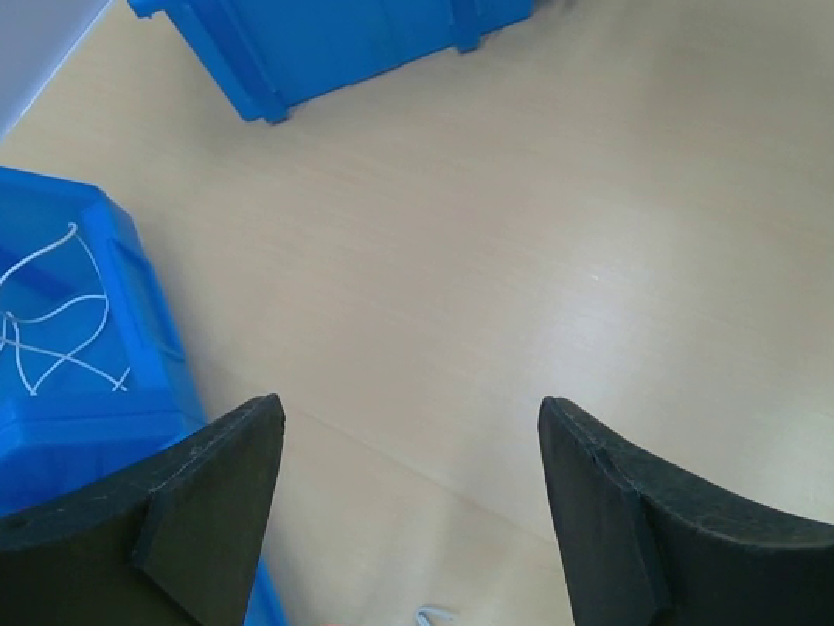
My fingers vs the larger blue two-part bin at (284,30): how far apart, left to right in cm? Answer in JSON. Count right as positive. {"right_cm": -7.9}
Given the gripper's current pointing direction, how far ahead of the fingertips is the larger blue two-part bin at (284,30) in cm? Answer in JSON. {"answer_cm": 28.1}
